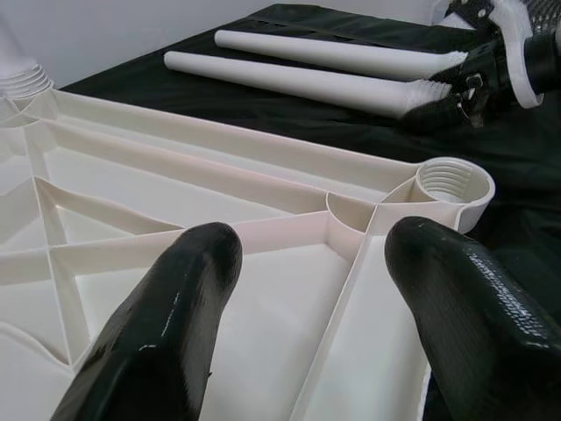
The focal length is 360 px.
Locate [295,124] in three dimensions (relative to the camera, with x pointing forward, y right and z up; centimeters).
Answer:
(36.6, 1.2, 8.7)

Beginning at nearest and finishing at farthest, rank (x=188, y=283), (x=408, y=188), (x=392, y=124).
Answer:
1. (x=188, y=283)
2. (x=408, y=188)
3. (x=392, y=124)

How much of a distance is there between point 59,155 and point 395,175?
30.8cm

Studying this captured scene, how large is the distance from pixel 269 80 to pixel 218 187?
0.175m

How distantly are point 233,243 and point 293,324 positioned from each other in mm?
115

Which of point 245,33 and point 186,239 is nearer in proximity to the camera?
point 186,239

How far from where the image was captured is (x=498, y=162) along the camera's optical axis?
0.297 m

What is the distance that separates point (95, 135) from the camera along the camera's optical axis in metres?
0.325

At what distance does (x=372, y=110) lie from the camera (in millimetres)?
353

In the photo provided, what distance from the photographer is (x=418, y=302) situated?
0.278ft

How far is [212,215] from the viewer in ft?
0.871

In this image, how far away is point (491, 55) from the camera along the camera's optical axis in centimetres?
26.8

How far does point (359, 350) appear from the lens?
0.589ft

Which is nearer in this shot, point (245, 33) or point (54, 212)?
point (54, 212)

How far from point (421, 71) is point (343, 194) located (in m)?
0.208

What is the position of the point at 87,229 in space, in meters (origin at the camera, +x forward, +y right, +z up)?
(0.261, -0.145, -0.015)

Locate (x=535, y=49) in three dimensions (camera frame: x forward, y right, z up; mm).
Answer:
(249, 177, 112)

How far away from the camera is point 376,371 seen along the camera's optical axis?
0.171 m

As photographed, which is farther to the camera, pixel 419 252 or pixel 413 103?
pixel 413 103

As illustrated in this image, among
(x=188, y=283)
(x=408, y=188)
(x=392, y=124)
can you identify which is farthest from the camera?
(x=392, y=124)

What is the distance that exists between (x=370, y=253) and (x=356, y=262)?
21 millimetres

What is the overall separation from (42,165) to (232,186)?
0.186 m

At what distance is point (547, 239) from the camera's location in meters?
0.240
